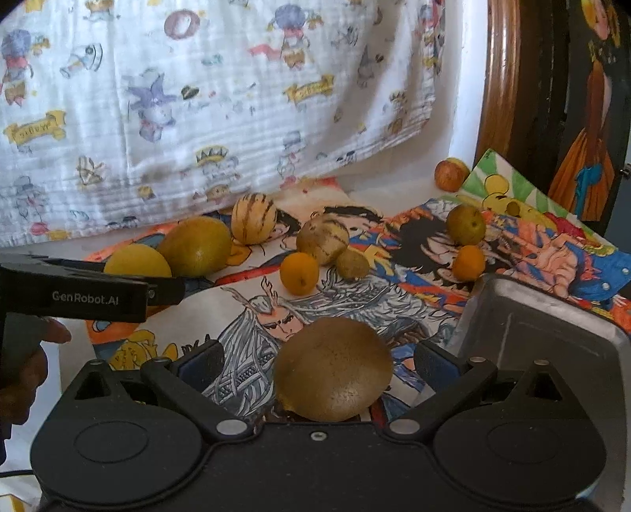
1. Give me the depth of the yellow fruit at (138, 260). Round it.
19 cm.
2. how far is the brown kiwi at (333, 368) from the apple at (452, 173) in real life
Round it.
50 cm.
3. How far is the small kiwi at (352, 262) to the cartoon-print cloth at (197, 118)? Round it.
21 cm.
4. Depth estimate for the green pear at (466, 225), please. Round it.
31 cm.
5. For the apple at (452, 173) and the brown kiwi at (333, 368), how much farther from the camera is the first? Round it.
37 cm.
6. Along the viewing direction, how far away is the grey metal tray at (532, 335)? Round it.
20 cm.
7. depth from camera for the cartoon-print cloth at (197, 118)
Round it.
25 cm.
8. So how far is the surface at (356, 368) from the grey metal tray at (532, 335)? Round it.
18 cm.
